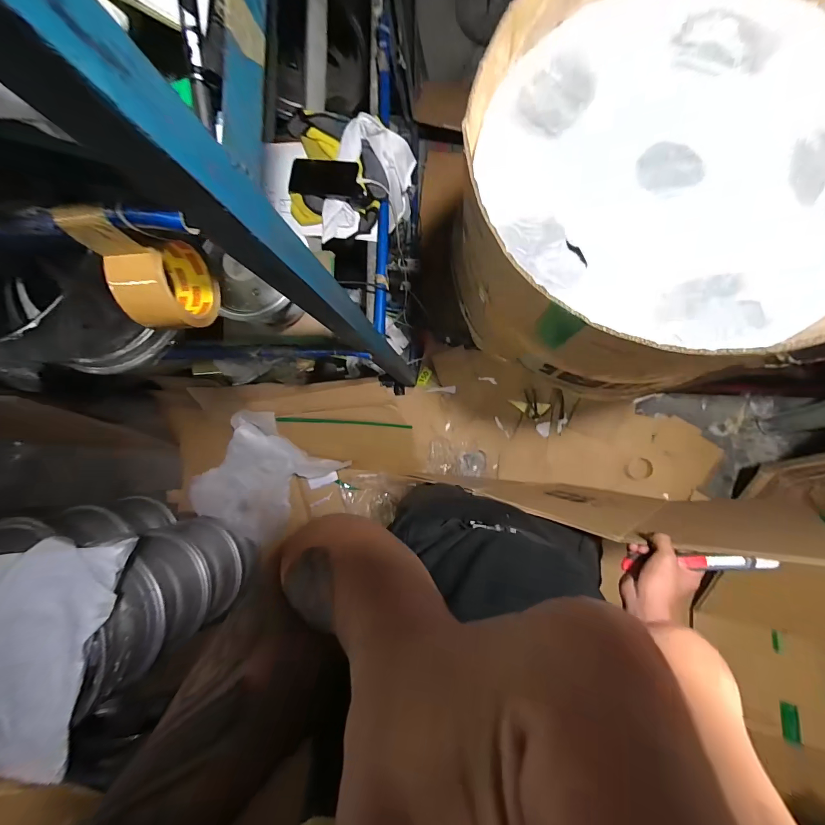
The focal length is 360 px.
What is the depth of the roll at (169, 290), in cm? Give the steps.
Opposite edges: (106, 284), (218, 284)
True span ≈ 11.5 cm
Span in pixels = 218 - 106 = 112 px
Distance = focal length · true span / span in pixels = 360 · 11.5 / 112 = 37.0 cm
